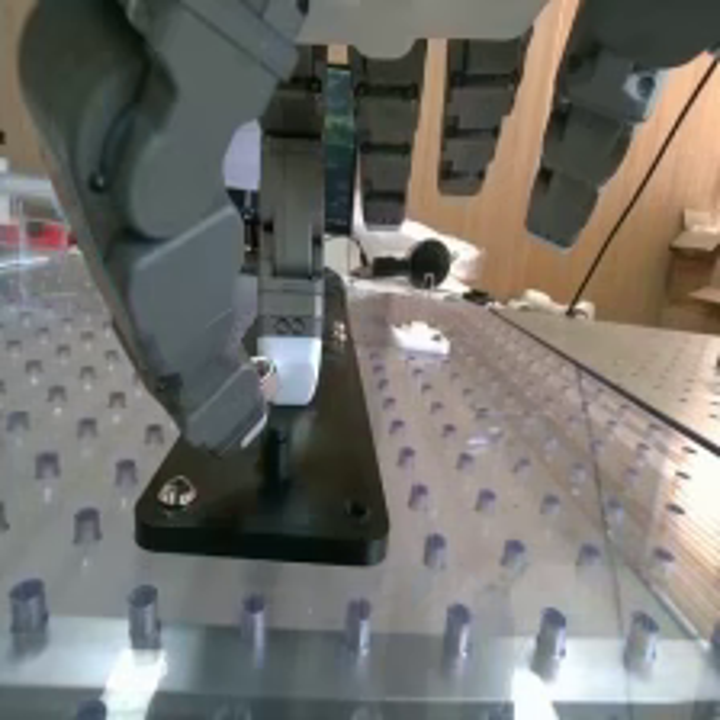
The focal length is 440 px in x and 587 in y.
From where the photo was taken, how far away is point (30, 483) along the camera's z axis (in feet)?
0.43

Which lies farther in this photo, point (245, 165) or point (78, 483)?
point (245, 165)

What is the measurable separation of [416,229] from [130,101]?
1252 mm

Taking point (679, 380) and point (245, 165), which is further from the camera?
point (245, 165)

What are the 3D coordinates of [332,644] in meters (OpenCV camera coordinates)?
(-0.007, 0.048, 0.097)

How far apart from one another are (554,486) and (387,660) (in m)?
0.10

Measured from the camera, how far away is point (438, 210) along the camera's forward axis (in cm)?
267.9

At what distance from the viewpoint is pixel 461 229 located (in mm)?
2721

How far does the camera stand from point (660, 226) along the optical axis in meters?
2.95

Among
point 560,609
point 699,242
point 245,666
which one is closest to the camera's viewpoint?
point 245,666

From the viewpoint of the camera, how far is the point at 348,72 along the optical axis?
3.671ft

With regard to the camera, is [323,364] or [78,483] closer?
[78,483]

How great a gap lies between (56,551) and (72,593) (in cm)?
1.5

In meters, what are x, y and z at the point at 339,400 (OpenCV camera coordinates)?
(-0.011, 0.014, 0.196)

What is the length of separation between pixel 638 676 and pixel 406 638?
0.05m

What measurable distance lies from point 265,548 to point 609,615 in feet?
0.30

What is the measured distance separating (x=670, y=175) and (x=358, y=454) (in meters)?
3.54

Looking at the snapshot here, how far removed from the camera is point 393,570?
0.12 meters

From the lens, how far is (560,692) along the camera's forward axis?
0.09m

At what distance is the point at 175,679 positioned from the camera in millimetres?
86

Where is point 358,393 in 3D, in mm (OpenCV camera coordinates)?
(-3, 12, 203)

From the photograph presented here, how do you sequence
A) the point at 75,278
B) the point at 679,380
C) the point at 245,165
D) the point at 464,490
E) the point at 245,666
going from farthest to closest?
the point at 245,165 → the point at 75,278 → the point at 679,380 → the point at 464,490 → the point at 245,666

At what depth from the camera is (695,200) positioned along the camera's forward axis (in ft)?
9.69
